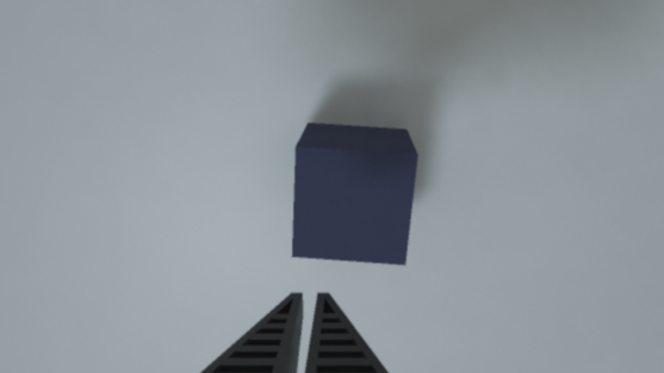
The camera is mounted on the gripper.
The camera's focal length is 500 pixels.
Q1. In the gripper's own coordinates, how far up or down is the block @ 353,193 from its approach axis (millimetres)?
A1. 14 up

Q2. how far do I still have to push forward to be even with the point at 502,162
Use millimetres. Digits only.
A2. 94

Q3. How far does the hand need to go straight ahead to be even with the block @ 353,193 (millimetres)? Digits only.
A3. 53

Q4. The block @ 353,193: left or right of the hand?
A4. right

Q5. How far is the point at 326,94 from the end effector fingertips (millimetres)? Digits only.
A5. 105

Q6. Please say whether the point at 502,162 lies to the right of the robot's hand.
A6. Yep.

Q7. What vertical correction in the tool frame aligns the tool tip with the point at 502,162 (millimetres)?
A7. 15 up

